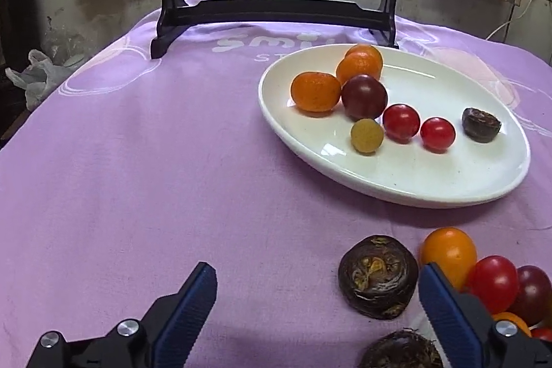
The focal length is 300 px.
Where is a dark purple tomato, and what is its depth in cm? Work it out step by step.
Pixel: (363, 97)
Opposite edges: (341, 99), (387, 94)
Size in the image = √((387 − 341)² + (99 − 94)²) = 46 px
Actual size ≈ 4.0 cm
Depth = focal length × actual size / size in the image = 300 × 4.0 / 46 = 26.1 cm
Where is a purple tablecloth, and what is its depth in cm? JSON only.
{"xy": [124, 169], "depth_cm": 20.7}
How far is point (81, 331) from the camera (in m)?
0.120
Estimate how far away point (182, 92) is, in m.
0.286
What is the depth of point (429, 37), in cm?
46.5
